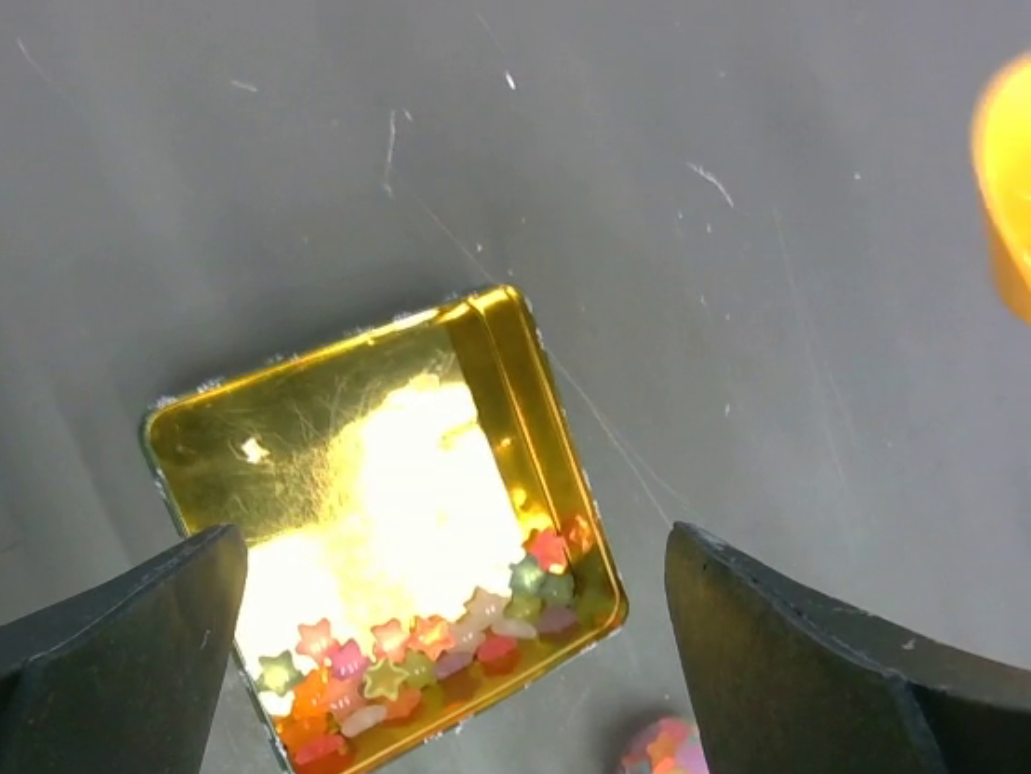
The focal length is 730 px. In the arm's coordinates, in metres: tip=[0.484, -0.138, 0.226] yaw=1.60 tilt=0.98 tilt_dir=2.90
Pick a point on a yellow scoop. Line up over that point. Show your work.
Yellow scoop: pixel (1004, 110)
Where the gripper would land: (298, 511)
Gap right in the picture ≈ 0.186 m
Gap up in the picture ≈ 0.127 m
Picture right, in the arm's axes = (cos(yaw), sin(yaw)) = (cos(1.60), sin(1.60)) = (-0.029, 1.000)
Picture up, in the arm's axes = (-sin(yaw), cos(yaw)) = (-1.000, -0.029)
Move = gap right × picture right + gap up × picture up = 0.186 × (-0.029, 1.000) + 0.127 × (-1.000, -0.029) = (-0.132, 0.182) m
New position = tip + move = (0.484, -0.138) + (-0.132, 0.182) = (0.352, 0.044) m
Length of the move = √((-0.132)² + 0.182²) = 0.225 m
Already lined up (within 0.02 m)? 0.225 ≥ 0.02, so no
